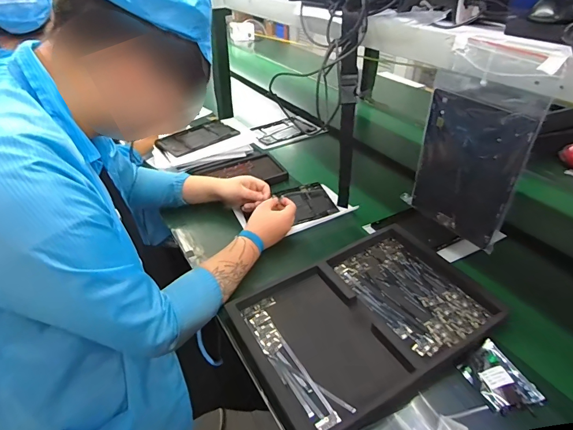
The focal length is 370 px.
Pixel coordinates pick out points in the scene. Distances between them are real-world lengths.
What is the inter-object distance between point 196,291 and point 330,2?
0.62 meters

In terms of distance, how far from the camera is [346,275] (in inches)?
29.77

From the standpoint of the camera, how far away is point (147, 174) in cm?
98.2

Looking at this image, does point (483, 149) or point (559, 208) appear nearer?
point (483, 149)

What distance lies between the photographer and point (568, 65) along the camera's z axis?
425 mm

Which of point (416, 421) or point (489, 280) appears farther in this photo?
point (489, 280)

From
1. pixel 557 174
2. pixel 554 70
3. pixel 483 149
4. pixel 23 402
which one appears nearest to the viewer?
pixel 554 70

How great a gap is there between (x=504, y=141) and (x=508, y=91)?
0.07 meters

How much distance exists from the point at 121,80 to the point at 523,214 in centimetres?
96.9

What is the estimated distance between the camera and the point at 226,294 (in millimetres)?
707

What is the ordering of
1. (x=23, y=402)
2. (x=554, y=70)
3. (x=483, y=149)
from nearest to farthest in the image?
1. (x=554, y=70)
2. (x=483, y=149)
3. (x=23, y=402)

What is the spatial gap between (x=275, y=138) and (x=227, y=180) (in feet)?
1.50

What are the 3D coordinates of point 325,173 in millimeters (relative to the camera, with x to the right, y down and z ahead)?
(127, -137, 1207)

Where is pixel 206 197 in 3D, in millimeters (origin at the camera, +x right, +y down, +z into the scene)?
(-205, -44, 945)

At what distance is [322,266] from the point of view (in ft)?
2.48

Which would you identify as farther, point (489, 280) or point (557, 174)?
point (557, 174)

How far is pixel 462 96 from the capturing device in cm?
52.6

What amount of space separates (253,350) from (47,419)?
0.39 m

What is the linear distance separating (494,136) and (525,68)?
89 mm

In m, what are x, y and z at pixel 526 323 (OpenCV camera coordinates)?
(0.429, 0.193, 0.659)

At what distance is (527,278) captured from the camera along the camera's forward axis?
809mm

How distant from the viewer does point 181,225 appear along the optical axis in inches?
37.51

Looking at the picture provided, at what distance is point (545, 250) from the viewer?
80.2 cm
